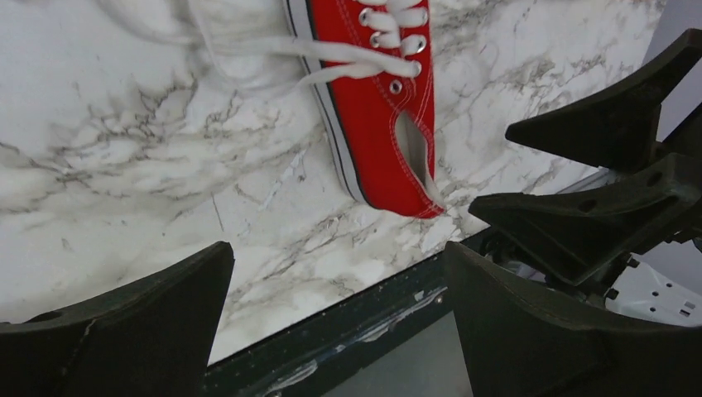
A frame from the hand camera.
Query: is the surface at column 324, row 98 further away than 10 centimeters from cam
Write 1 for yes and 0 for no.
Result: 1
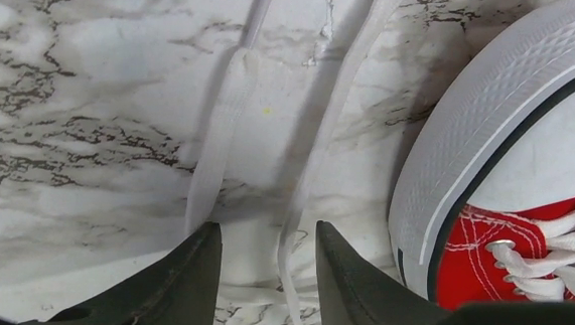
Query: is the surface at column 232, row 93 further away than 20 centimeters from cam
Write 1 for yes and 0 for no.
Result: 0
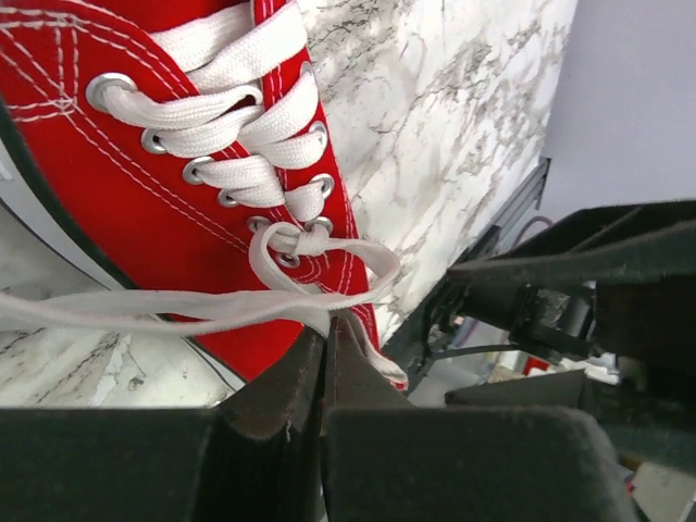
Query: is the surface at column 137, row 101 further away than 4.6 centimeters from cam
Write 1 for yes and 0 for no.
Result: 1
